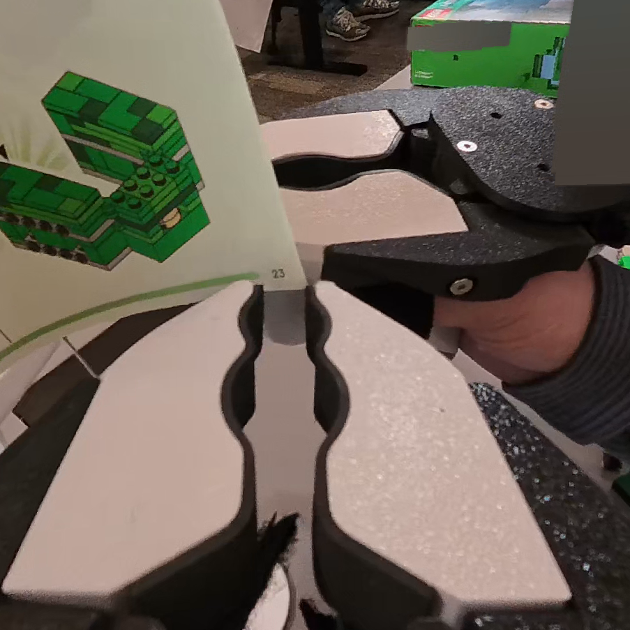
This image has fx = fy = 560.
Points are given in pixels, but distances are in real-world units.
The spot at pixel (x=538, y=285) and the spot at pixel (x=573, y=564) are 131 mm apart.
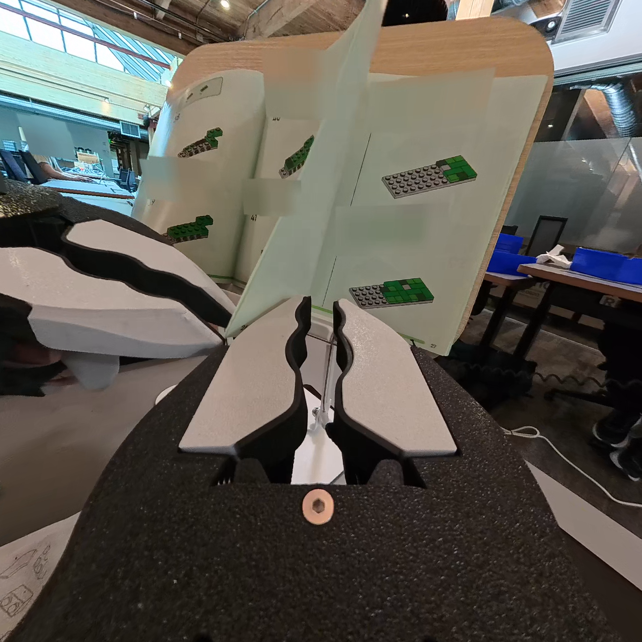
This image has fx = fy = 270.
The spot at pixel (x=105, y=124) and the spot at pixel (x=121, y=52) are 1234 mm apart.
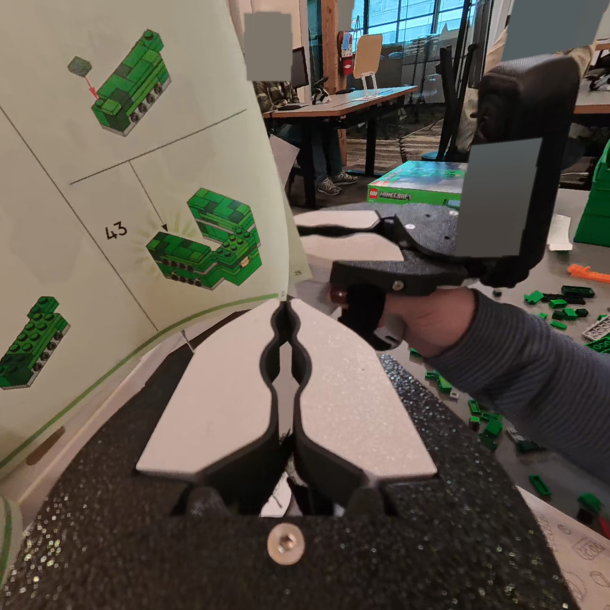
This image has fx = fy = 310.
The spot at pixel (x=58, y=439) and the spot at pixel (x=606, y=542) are 340 mm apart.
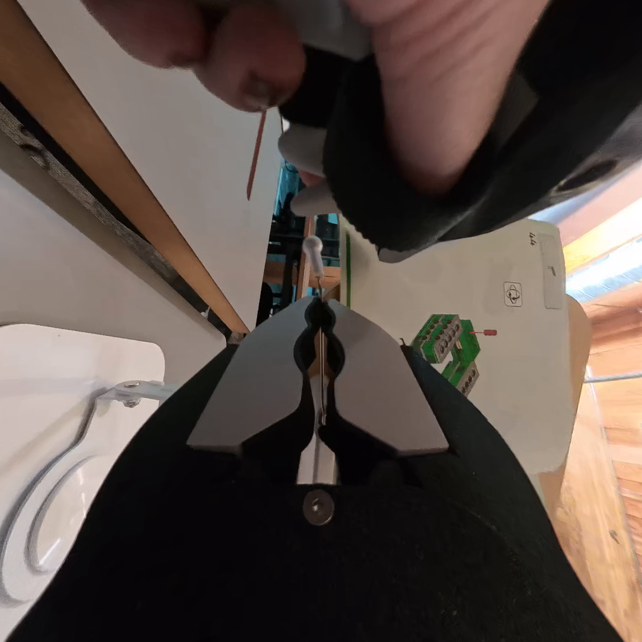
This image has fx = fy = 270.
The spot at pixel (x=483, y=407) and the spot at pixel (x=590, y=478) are 3266 mm apart.
